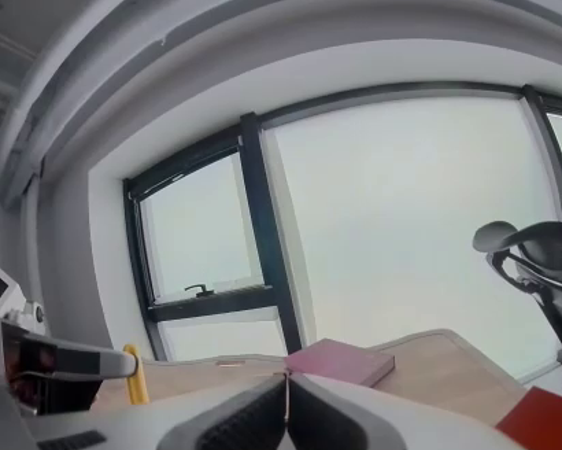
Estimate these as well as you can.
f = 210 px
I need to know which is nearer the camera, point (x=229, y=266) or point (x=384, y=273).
Point (x=384, y=273)

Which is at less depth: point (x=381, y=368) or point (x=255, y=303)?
Point (x=381, y=368)

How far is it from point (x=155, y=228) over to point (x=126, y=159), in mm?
About 446 mm

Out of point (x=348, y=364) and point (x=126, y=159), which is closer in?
Point (x=348, y=364)

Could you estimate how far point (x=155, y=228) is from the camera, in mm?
About 1219 mm

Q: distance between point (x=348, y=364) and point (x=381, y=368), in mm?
About 75 mm

